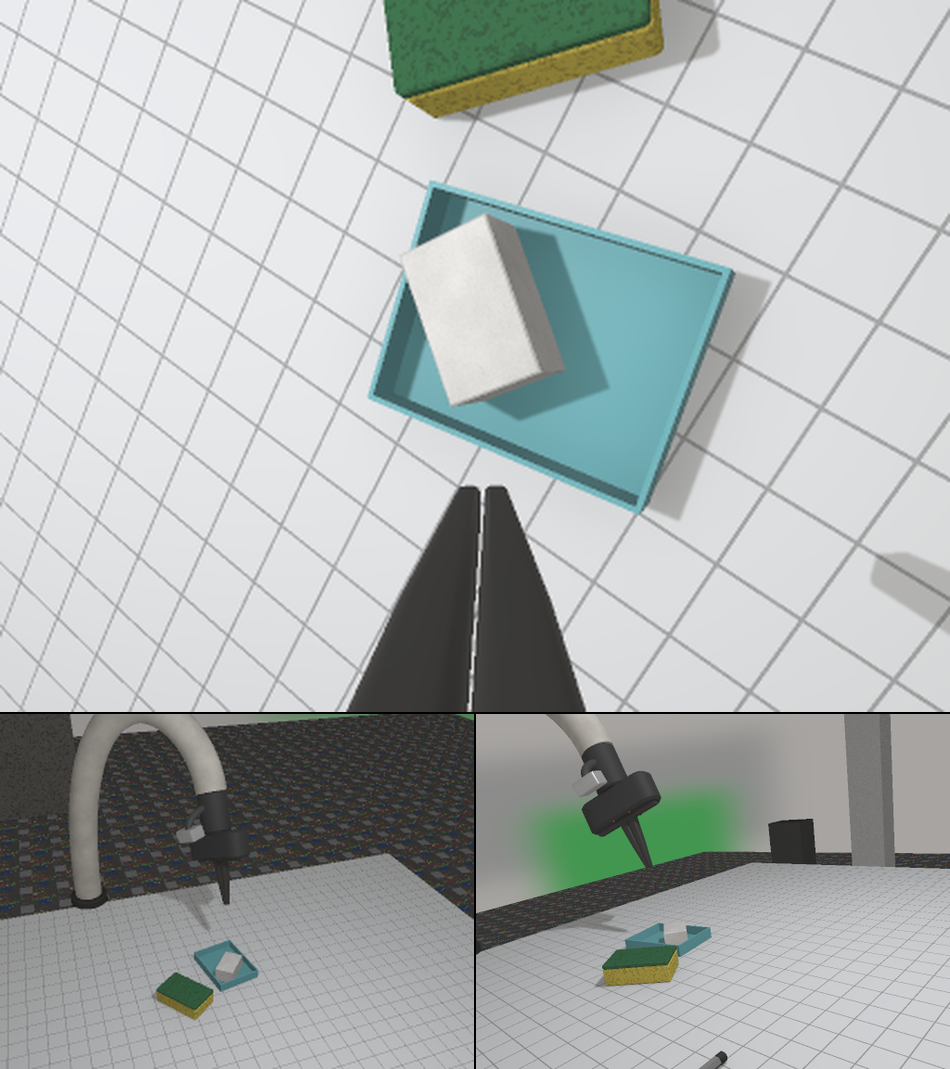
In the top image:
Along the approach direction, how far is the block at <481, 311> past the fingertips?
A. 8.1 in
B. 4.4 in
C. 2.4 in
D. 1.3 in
B. 4.4 in
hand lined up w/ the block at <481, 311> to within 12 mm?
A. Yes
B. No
B. No
